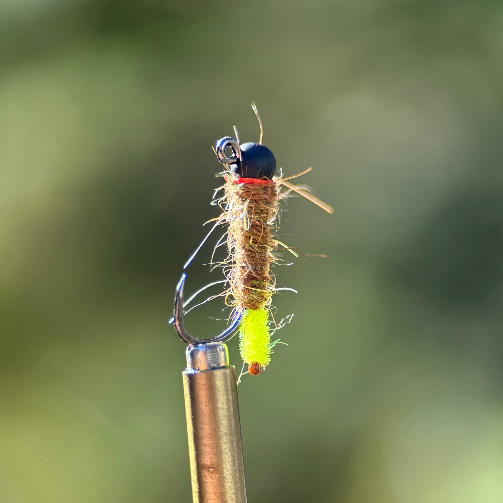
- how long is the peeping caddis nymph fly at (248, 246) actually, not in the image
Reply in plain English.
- Physically, the peeping caddis nymph fly at (248, 246) is about 21 mm in length.
